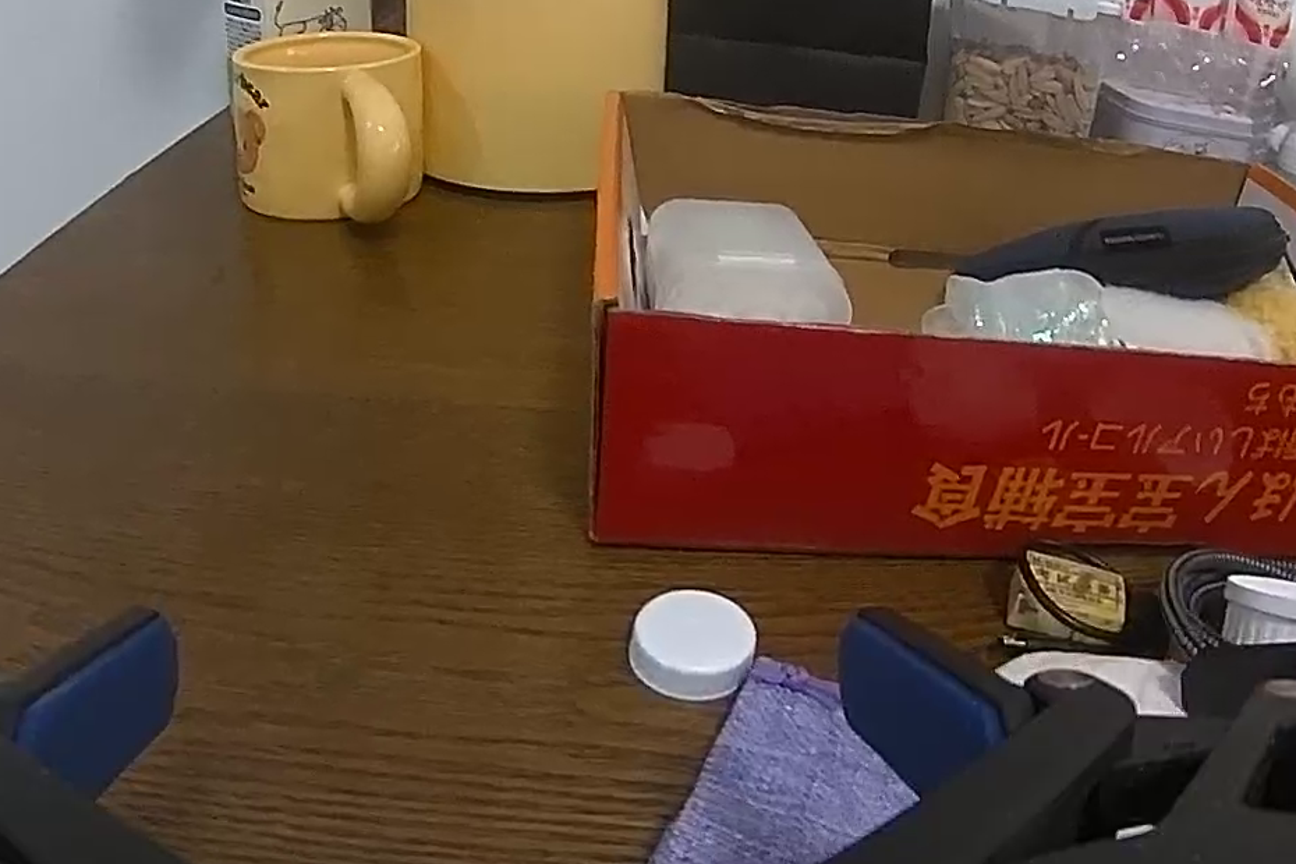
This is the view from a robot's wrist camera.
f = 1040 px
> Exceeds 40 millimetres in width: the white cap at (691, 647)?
no
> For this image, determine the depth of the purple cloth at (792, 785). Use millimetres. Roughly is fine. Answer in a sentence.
The distance between the camera and the purple cloth at (792, 785) comes out to 195 millimetres.
